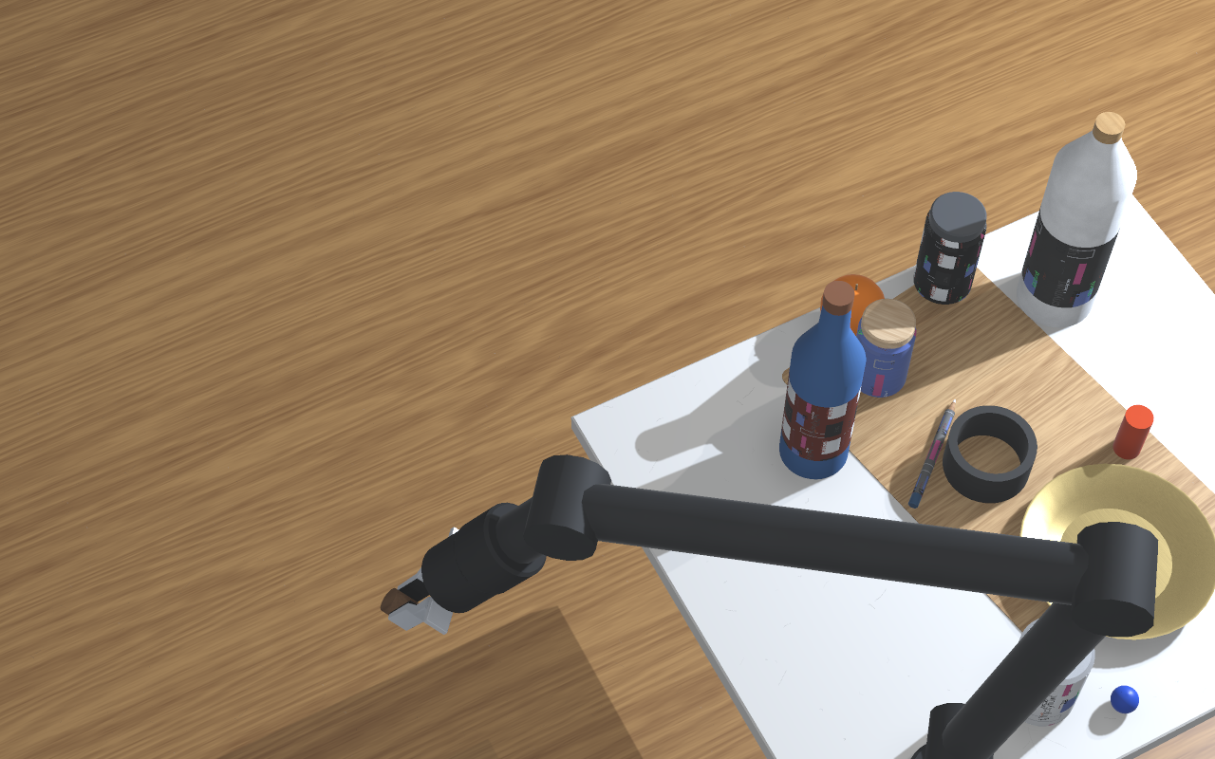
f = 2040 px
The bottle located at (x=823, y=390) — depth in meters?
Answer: about 2.06m
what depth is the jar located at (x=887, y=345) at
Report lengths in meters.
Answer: about 2.18m
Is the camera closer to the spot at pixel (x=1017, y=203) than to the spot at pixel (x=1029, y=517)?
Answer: no
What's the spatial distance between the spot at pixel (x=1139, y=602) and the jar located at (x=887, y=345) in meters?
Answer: about 0.66m
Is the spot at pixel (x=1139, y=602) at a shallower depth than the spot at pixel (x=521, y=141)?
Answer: yes
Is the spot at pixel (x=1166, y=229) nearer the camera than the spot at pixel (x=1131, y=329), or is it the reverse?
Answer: the spot at pixel (x=1131, y=329)
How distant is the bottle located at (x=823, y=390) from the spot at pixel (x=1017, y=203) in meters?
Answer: about 1.39m
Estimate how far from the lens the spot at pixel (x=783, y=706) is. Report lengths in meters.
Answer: about 2.08m
